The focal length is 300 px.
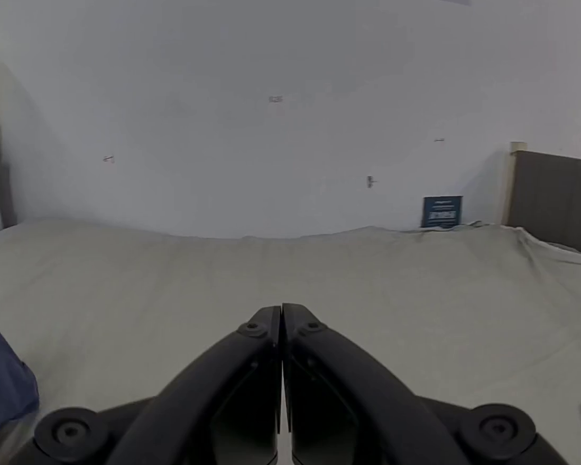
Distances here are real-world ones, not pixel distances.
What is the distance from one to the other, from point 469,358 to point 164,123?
108.6 cm

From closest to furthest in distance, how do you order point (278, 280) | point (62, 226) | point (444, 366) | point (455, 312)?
point (444, 366) → point (455, 312) → point (278, 280) → point (62, 226)

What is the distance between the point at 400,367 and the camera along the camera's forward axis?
432 millimetres

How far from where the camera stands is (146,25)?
0.822 meters

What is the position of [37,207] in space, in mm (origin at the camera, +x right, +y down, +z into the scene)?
(-1136, -57, 1042)

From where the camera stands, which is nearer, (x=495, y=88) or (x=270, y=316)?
(x=270, y=316)

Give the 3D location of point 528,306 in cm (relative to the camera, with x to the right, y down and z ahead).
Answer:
(50.5, 18.3, 51.0)

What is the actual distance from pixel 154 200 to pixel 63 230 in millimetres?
382

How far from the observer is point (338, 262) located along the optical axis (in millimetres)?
805

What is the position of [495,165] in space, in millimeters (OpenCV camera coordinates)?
(843, -238, 1032)

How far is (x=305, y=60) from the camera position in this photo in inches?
35.17

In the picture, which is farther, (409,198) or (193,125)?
(409,198)

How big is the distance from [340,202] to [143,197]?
728 mm

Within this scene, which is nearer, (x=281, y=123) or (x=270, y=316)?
(x=270, y=316)

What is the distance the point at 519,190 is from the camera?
2.990ft

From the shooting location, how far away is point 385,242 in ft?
3.045

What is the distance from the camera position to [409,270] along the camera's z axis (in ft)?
2.433

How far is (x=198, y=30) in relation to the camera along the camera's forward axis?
0.842 metres

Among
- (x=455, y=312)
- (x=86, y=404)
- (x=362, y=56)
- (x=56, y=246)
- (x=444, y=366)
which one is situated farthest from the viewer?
(x=362, y=56)

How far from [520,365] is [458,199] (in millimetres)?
832

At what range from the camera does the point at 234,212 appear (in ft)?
3.482

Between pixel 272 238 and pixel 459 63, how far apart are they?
97.6 centimetres

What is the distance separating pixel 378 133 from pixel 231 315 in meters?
0.777
